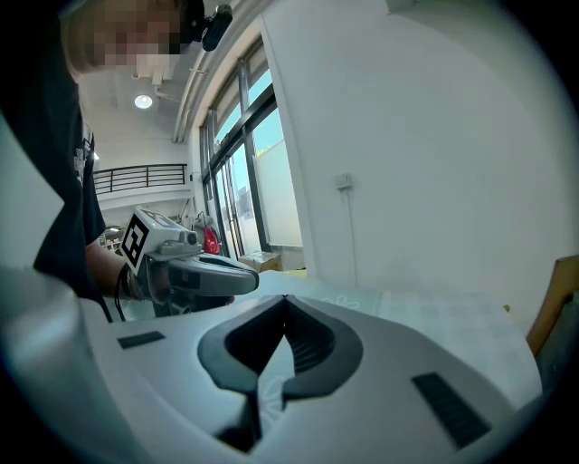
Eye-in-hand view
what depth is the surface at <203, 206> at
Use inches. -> Approx. 142.0 in.
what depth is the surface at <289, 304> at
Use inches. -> Approx. 3.9 in.
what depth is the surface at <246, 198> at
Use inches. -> Approx. 82.6 in.
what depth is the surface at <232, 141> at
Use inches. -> Approx. 81.5 in.
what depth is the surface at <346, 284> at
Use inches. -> Approx. 32.7 in.
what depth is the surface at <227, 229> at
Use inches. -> Approx. 110.5 in.
